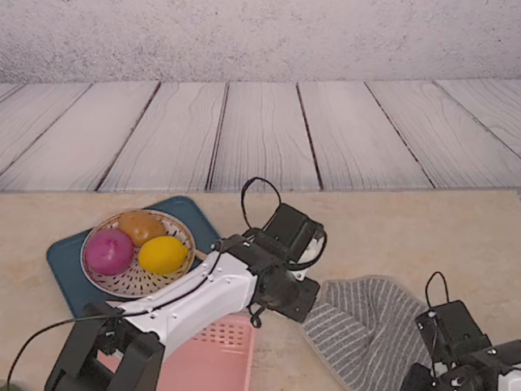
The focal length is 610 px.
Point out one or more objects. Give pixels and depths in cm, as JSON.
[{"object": "brown toy fruit", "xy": [141, 226], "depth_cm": 111.5}, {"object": "yellow toy lemon", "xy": [165, 254], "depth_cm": 108.0}, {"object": "purple toy fruit", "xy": [108, 251], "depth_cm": 105.7}]
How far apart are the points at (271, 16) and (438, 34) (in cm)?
28.2
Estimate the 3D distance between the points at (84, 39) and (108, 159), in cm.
25.7
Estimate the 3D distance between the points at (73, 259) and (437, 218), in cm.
70.2
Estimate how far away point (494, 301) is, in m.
1.067
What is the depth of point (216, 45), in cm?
102.8
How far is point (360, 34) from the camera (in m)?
1.014
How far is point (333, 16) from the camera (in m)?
0.990
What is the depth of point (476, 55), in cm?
104.4
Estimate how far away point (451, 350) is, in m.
0.706
